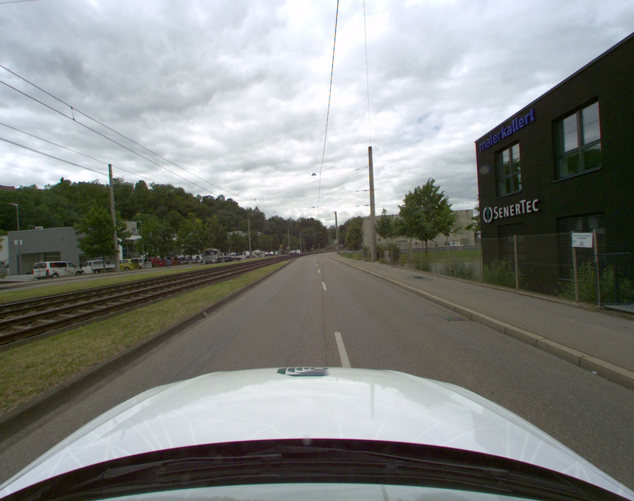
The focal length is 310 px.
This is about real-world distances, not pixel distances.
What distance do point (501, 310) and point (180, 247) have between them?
58.7 meters

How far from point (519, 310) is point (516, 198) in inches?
409

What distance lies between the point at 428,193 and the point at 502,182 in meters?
18.7

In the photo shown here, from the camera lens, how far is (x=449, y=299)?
8.67 metres

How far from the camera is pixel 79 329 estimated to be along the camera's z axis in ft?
20.0

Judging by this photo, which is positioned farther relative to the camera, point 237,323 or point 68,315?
point 68,315

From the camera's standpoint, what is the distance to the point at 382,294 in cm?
1043

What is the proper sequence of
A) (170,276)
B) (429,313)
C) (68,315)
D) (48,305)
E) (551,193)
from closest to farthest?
(429,313) < (68,315) < (48,305) < (551,193) < (170,276)

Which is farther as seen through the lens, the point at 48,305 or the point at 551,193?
the point at 551,193

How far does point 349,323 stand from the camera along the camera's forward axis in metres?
6.56

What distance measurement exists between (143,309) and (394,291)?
7.98m

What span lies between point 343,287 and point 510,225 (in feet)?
31.9

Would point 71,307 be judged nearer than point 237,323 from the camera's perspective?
No

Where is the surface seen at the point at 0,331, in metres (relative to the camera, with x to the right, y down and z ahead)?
(-7.26, 1.82, 6.75)

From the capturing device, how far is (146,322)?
6438mm

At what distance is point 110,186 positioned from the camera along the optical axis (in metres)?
36.0

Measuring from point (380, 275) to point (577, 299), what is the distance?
27.6ft

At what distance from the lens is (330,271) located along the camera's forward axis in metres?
20.7

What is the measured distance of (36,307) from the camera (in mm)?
9403

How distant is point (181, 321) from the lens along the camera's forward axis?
6.20 meters

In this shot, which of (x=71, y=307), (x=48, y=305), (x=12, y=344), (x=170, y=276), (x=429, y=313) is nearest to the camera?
(x=12, y=344)

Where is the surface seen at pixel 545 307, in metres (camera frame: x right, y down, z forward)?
(5.04, 1.25, 7.30)

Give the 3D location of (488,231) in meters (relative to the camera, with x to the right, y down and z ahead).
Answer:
(9.46, -1.04, 18.05)
